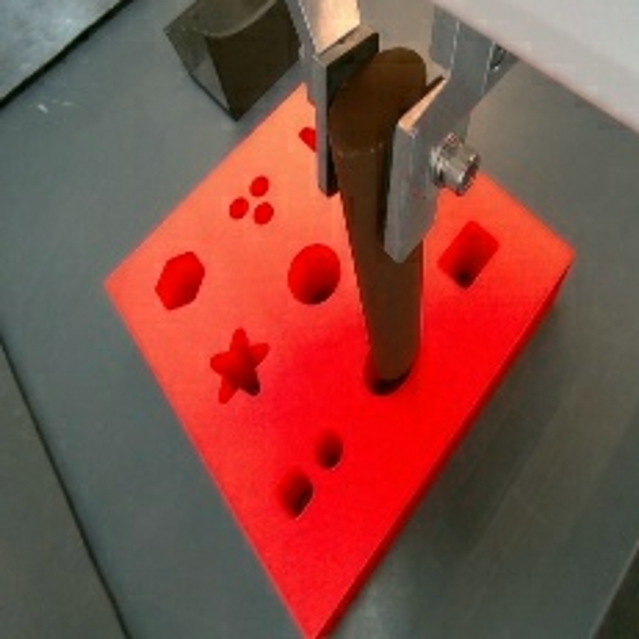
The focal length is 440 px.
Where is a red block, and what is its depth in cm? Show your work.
Pixel: (261, 369)
Opposite edges: (152, 232), (454, 446)
Size in pixels = √((454 - 152)² + (446 - 232)²) = 370 px
Real size ≈ 23.9 cm
Depth = focal length × real size / size in pixels = 440 × 23.9 / 370 = 28.4 cm
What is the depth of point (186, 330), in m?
0.285
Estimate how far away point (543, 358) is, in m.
0.299
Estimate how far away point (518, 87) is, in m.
0.394
